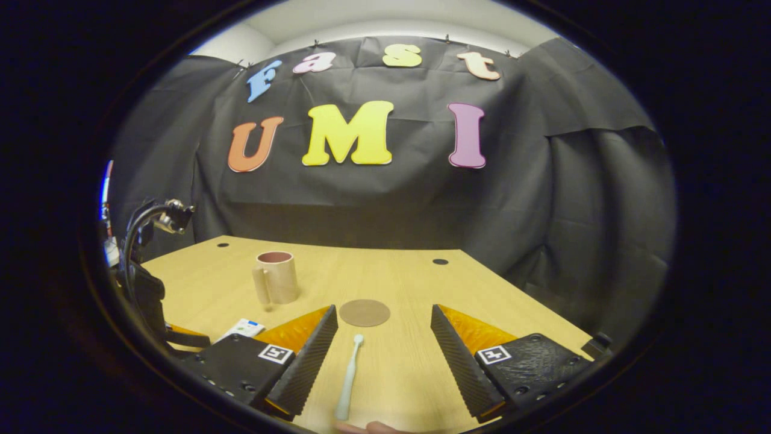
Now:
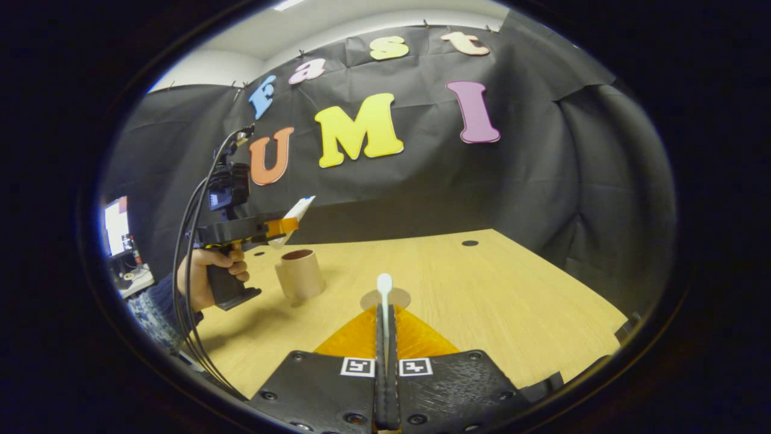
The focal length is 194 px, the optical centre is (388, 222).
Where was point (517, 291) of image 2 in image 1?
[486, 310]
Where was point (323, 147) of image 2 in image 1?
[310, 144]
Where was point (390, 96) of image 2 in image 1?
[390, 106]
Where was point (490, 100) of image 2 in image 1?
[484, 127]
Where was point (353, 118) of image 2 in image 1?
[347, 120]
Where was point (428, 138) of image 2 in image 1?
[417, 154]
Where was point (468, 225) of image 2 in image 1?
[438, 244]
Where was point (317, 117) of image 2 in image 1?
[311, 112]
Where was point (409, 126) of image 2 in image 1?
[401, 139]
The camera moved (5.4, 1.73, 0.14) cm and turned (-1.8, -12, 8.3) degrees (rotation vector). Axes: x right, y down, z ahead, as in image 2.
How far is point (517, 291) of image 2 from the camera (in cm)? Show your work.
In image 1: (486, 310)
Lens distortion: too large to triangulate
Depth ≈ 25.8 cm
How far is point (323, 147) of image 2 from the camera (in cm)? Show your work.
In image 1: (310, 144)
Lens distortion: too large to triangulate
Depth ≈ 73.0 cm
